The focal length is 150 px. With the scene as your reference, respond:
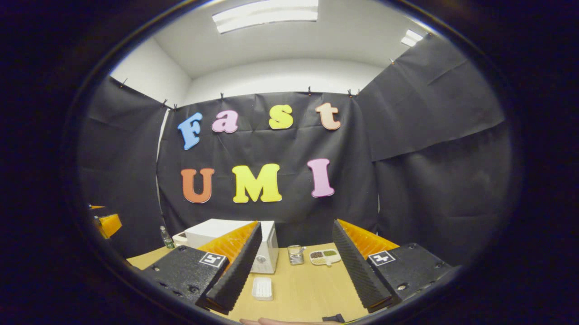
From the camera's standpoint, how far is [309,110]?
112.2cm

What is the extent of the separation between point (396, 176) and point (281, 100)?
1.119m

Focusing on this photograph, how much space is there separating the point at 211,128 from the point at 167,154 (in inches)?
20.67

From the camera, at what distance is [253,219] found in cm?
94.3

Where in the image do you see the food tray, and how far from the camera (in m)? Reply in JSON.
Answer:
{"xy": [325, 257], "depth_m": 0.615}

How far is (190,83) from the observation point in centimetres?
162.6

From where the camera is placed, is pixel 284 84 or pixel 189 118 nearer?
pixel 189 118

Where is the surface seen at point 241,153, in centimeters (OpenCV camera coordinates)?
(-36.7, -10.2, 103.5)

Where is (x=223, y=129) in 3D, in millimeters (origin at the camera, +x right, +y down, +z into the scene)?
(-545, -327, 1051)

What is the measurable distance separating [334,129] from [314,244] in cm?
101.9

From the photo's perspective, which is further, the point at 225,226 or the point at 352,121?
the point at 352,121

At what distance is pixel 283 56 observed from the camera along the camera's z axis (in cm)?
168.7

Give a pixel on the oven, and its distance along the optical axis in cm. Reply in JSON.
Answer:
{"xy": [211, 230], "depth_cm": 58.2}

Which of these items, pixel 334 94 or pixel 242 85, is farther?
pixel 242 85

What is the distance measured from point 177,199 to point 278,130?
3.548 ft

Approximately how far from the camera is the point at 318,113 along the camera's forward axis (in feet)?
3.652

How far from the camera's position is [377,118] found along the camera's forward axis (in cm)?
89.6

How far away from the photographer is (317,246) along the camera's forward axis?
788 mm

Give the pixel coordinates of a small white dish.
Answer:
(262, 288)

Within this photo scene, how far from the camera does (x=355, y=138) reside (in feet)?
3.475
